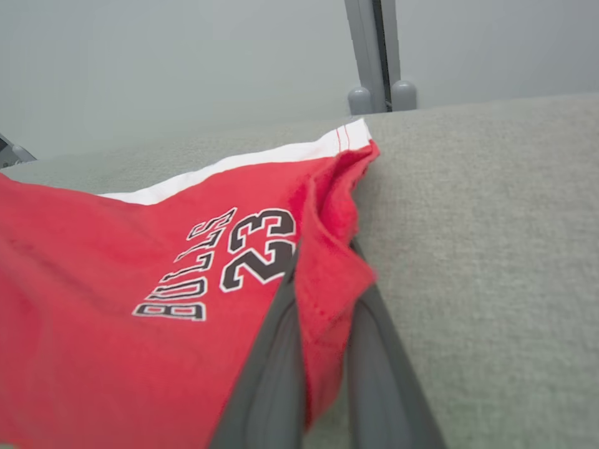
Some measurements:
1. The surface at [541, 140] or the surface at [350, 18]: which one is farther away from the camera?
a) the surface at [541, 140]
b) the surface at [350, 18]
b
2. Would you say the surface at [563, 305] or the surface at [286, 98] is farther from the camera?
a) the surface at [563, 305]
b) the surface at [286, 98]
b
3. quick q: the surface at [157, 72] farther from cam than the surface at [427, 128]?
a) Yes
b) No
a
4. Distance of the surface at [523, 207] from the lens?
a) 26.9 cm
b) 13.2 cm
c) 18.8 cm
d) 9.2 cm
b
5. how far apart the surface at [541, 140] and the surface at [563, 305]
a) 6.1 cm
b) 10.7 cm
b
